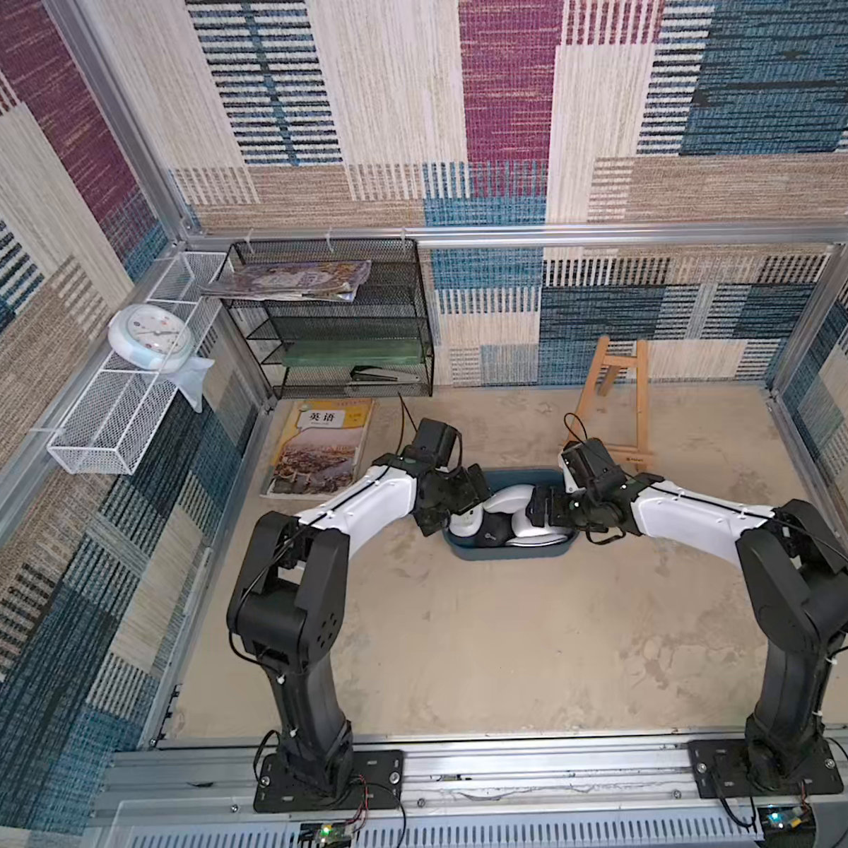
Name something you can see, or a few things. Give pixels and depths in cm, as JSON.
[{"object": "black stapler", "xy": [362, 372], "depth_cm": 110.5}, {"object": "magazine on shelf top", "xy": [277, 281], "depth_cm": 88.4}, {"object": "white round clock", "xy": [157, 338], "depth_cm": 76.4}, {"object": "black wire mesh shelf", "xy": [361, 345], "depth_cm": 113.2}]
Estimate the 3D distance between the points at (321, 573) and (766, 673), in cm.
50.1
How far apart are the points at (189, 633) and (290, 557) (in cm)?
56.1
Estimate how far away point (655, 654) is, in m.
0.857
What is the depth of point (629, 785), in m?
0.746
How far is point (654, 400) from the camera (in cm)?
120.7
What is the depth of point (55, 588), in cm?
68.1
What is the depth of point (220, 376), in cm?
108.6
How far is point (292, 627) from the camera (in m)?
0.496
